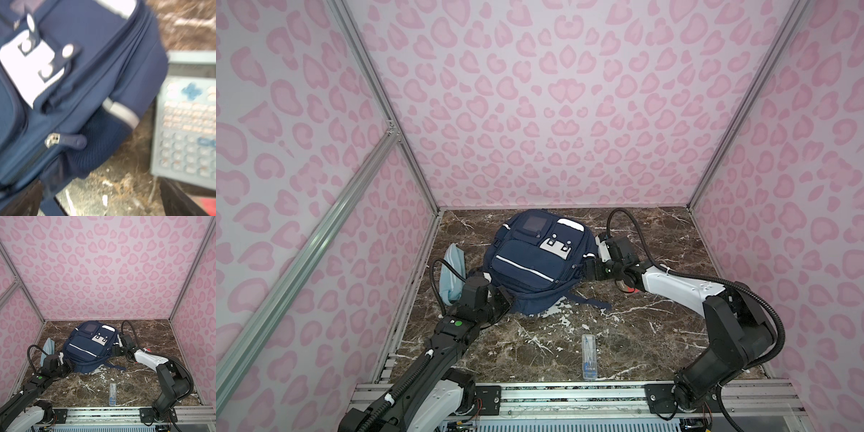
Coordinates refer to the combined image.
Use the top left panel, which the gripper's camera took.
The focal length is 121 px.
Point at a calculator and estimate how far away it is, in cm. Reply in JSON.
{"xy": [190, 121], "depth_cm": 14.8}
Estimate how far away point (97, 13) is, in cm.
15.9
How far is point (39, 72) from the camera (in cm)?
14.5
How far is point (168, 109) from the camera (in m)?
0.158
